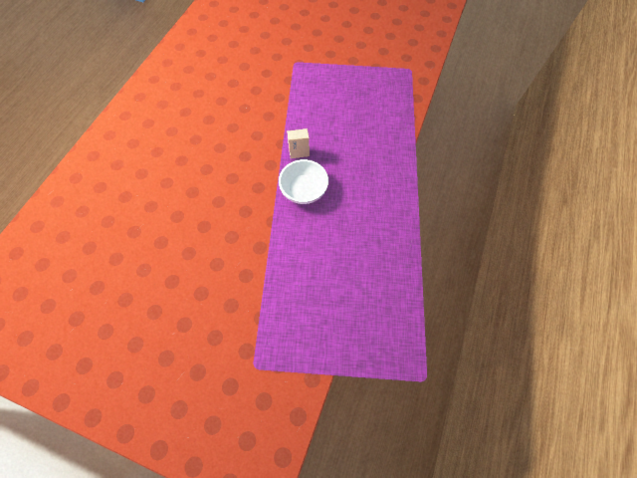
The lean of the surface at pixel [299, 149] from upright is 0°.
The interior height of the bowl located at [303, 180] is 2.1 cm.
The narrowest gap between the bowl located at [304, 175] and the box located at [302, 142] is 2.3 cm.
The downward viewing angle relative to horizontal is 66°.
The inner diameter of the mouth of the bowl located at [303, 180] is 7.5 cm.
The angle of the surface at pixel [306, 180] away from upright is 89°.
